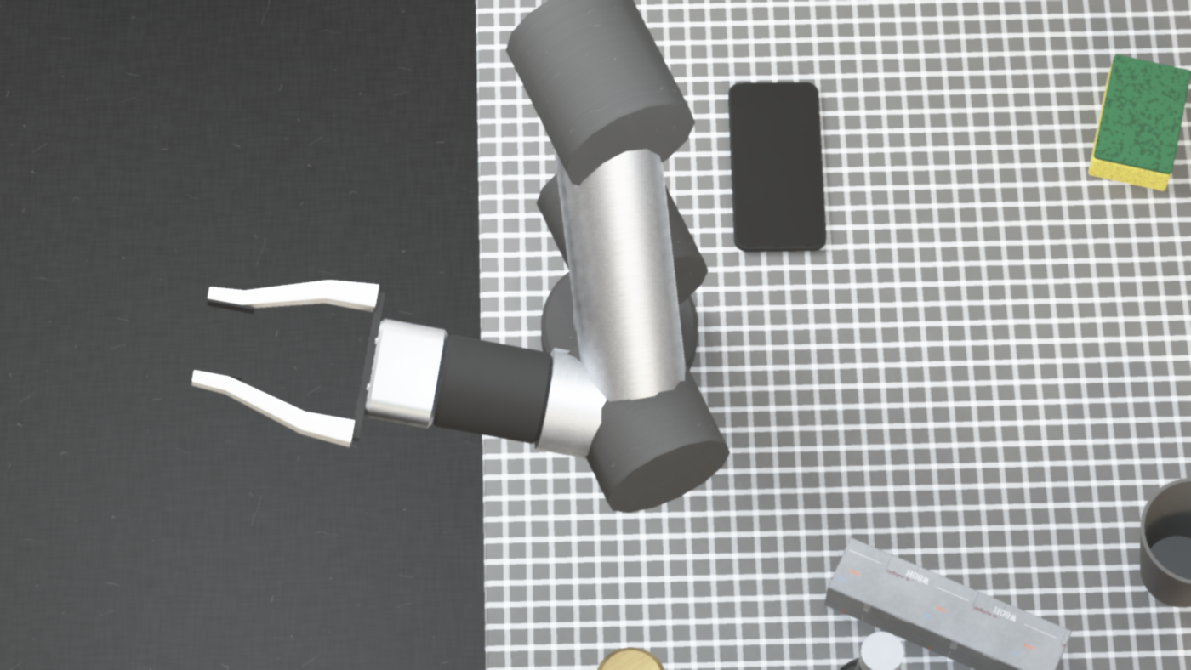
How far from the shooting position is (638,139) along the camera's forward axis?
7.092 ft

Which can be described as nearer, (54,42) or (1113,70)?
(1113,70)

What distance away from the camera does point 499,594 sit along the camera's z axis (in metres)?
2.485

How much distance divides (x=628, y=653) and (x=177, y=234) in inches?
47.93

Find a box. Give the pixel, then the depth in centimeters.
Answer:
(941, 613), 243.7 centimeters

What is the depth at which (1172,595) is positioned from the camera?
2.451m

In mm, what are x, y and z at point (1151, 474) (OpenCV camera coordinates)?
(445, 111, 2531)

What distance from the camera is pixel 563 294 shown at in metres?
2.559

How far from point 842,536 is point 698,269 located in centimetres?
26.6

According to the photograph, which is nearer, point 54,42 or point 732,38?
point 732,38

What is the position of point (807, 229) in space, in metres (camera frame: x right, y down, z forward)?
(0.176, -0.088, 2.615)

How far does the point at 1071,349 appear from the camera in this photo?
8.458 ft

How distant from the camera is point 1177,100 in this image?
2638 mm

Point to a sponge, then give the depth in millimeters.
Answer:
(1140, 122), 2629 millimeters

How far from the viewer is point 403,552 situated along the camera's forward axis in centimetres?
323.5

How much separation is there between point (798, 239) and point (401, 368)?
1.569 feet

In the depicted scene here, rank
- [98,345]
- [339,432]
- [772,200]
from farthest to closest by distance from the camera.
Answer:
1. [98,345]
2. [772,200]
3. [339,432]

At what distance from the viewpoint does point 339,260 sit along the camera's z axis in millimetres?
3378

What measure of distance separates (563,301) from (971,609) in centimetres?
41.3
